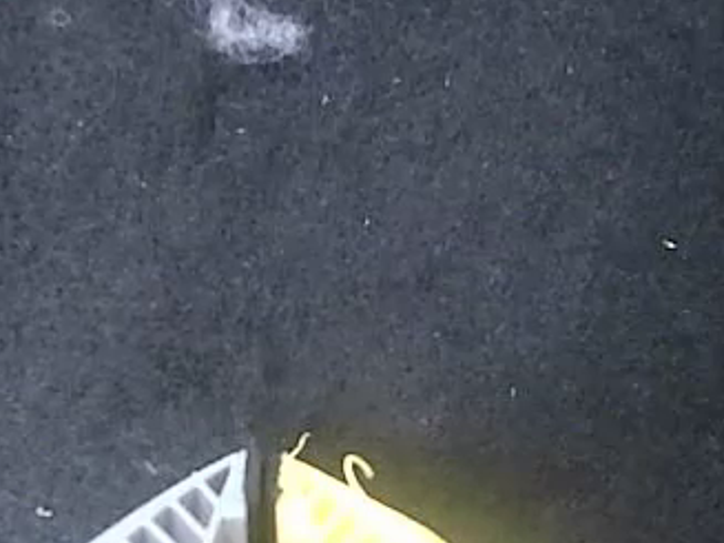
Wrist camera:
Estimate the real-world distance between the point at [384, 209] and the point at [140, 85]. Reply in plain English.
About 3.7 centimetres apart.

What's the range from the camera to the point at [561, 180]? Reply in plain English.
The camera is 14.1 centimetres from the point at [561, 180].

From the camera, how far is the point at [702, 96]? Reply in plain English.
Estimated at 14.3 centimetres.

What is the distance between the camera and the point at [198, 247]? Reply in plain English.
13.7 centimetres.

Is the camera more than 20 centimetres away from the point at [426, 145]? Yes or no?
No.

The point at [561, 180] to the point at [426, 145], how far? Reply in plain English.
About 1.9 centimetres apart.

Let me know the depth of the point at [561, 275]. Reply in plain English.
13.9 centimetres from the camera.

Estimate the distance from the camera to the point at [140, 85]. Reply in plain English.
Roughly 13.9 centimetres.

